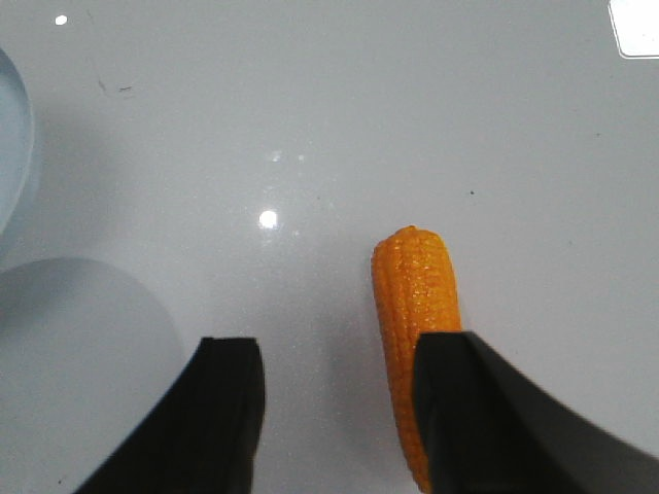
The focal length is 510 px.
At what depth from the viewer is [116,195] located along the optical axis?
357 millimetres

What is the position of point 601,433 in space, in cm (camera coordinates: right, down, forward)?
(4.1, 3.0, 7.6)

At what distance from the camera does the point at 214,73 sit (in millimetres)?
404

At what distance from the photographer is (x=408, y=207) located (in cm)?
33.0

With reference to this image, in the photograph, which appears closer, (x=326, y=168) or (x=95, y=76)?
(x=326, y=168)

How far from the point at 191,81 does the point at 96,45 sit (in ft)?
0.331

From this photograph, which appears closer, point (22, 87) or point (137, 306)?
point (22, 87)

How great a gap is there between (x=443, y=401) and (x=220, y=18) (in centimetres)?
41.8

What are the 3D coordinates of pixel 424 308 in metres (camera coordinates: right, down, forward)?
(0.049, 0.036, 0.252)

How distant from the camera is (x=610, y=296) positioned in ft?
0.950

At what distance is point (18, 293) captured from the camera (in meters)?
0.328

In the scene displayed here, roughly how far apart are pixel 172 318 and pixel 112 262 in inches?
2.36

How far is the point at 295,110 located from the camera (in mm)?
378

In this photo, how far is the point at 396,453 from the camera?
0.263 metres

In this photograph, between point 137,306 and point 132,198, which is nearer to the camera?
point 137,306

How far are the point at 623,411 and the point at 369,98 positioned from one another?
25.4cm

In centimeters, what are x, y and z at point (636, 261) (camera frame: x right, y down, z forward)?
(18.1, 1.6, 29.8)

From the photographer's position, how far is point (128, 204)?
353 mm

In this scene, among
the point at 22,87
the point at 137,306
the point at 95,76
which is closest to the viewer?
the point at 22,87

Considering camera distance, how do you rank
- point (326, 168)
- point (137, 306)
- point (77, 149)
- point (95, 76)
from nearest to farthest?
point (137, 306), point (326, 168), point (77, 149), point (95, 76)

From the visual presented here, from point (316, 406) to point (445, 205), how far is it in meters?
0.148

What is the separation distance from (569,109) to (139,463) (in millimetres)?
359

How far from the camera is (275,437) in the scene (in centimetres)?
27.3
